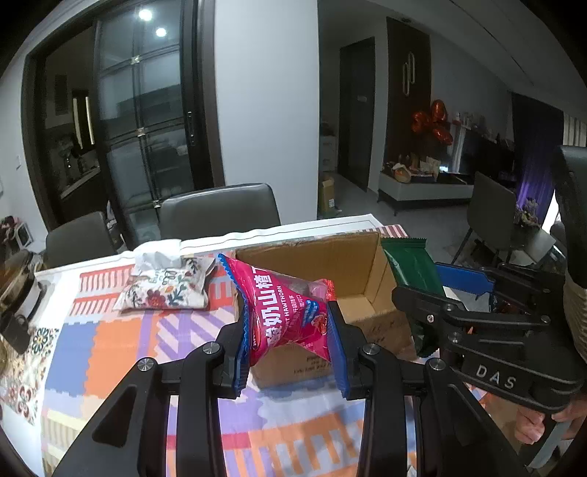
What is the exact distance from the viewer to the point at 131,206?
129.4 centimetres

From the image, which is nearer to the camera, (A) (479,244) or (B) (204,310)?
(B) (204,310)

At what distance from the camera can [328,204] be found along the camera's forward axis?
5.238 ft

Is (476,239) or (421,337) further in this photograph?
(476,239)

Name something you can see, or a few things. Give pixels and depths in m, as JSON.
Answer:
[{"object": "red hawthorn snack packet", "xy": [283, 312], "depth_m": 0.106}, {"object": "dark green snack packet", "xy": [411, 268], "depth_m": 0.147}, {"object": "floral tissue pouch", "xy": [165, 290], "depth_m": 0.380}, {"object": "open cardboard box", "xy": [330, 257], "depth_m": 0.349}, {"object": "patterned tablecloth", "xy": [110, 349], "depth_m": 0.307}]

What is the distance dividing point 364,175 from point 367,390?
3.112 m

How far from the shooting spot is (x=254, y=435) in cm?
22.5

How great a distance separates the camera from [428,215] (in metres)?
2.296

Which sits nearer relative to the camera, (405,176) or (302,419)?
(302,419)

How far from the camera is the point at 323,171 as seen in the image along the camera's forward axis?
3.562 meters

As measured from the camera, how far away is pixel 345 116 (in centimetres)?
294.1

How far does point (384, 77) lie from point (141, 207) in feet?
8.739

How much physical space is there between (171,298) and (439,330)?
0.422m

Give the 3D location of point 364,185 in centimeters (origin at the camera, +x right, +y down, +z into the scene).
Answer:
(99.9, -87.2, 285.7)

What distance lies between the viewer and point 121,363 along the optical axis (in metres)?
0.289

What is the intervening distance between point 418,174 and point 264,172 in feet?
5.755

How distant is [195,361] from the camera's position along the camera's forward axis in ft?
0.216

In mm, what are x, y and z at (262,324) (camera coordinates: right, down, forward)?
(-13, 35, 100)
